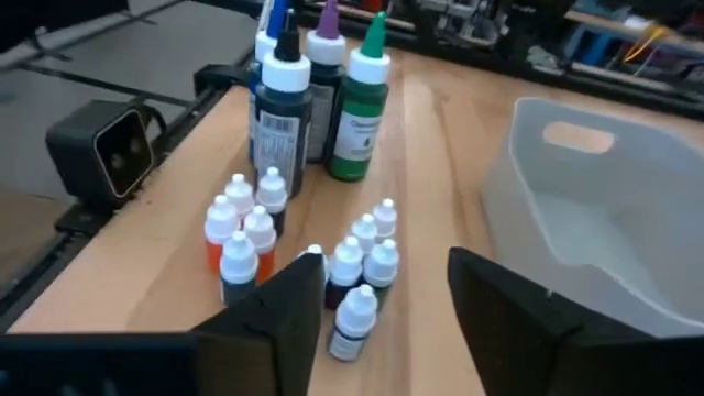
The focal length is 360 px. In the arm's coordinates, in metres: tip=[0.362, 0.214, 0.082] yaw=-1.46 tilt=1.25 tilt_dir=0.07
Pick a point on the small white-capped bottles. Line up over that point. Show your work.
Small white-capped bottles: at (358, 270)
Spot straight below the gripper: (348, 389)
Offset right in the picture ≈ -0.001 m
Offset up in the picture ≈ 0.042 m
Picture right, in the arm's axes = (cos(yaw), sin(yaw)) = (cos(-1.46), sin(-1.46)) = (0.111, -0.994)
Picture up, in the arm's axes = (-sin(yaw), cos(yaw)) = (0.994, 0.111)
Move = offset right * picture right + offset up * picture up = -0.001 * (0.111, -0.994) + 0.042 * (0.994, 0.111) = (0.042, 0.006) m
New position = tip + move = (0.362, 0.214) + (0.042, 0.006) = (0.404, 0.220) m
Distance to move = sqrt(0.042^2 + 0.006^2) = 0.042 m
Lined up before the move (within 0.02 m)? 0.042 >= 0.02, so no
